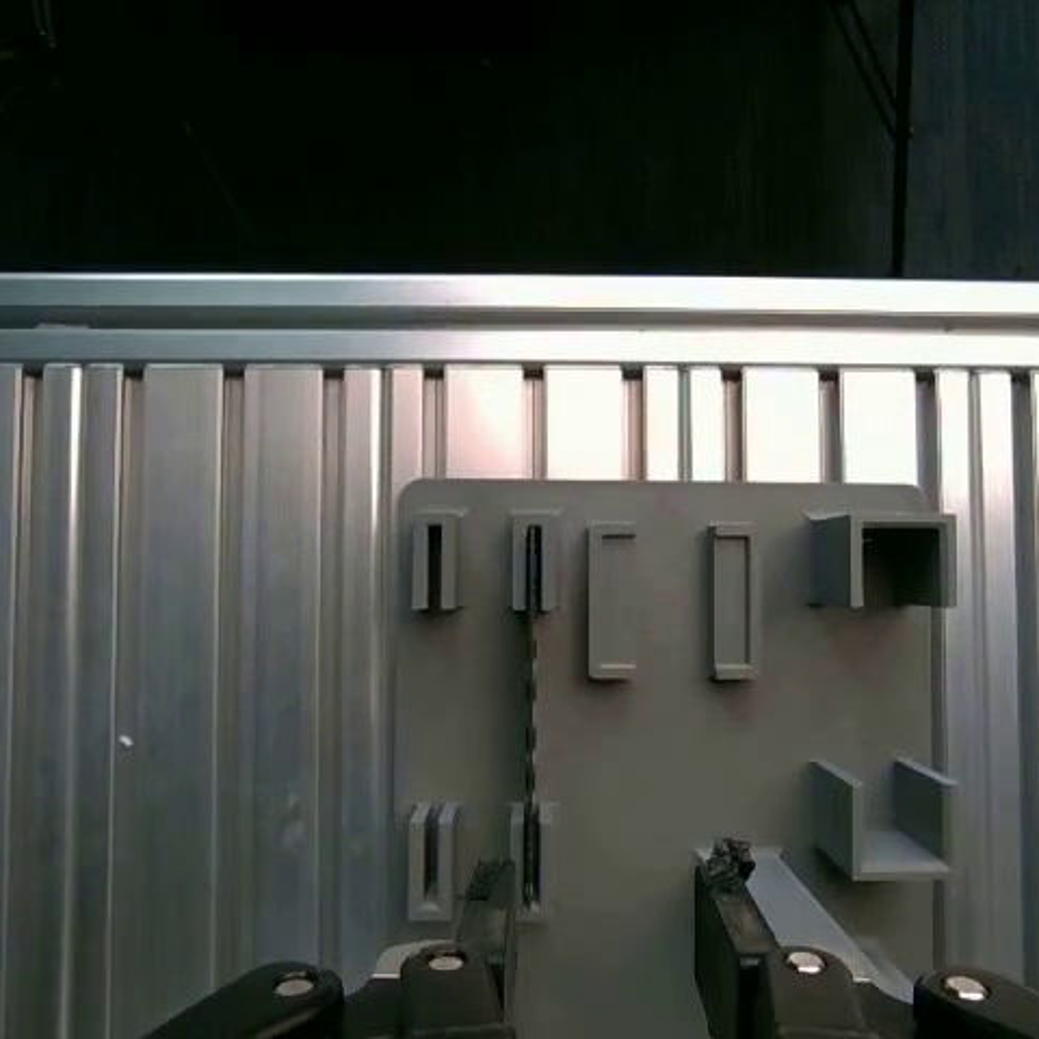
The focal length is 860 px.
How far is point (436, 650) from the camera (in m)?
0.330
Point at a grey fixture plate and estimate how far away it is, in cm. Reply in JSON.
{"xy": [730, 682], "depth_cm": 33.2}
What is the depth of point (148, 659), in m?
0.332
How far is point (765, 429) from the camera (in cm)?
34.3
